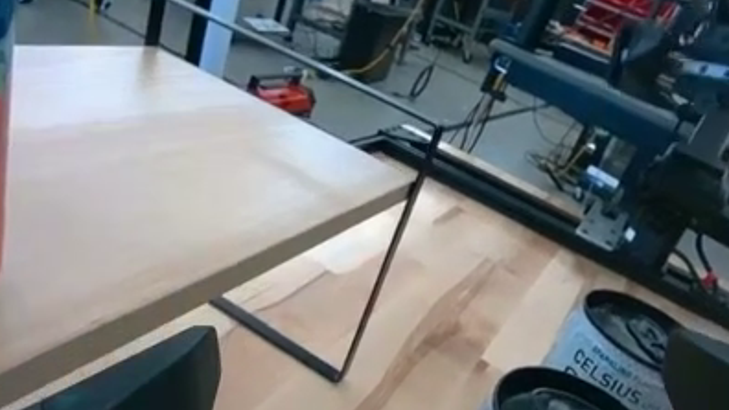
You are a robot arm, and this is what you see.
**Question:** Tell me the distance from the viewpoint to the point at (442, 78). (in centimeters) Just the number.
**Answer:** 424.6

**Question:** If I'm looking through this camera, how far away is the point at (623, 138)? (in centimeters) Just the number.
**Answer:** 104.0

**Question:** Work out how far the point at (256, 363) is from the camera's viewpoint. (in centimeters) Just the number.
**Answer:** 38.0

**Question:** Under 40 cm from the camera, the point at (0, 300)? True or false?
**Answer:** True.

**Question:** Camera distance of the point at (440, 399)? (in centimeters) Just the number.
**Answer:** 40.1

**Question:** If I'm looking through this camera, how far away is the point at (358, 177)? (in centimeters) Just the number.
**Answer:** 30.3

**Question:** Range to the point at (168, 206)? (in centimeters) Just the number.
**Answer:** 21.9

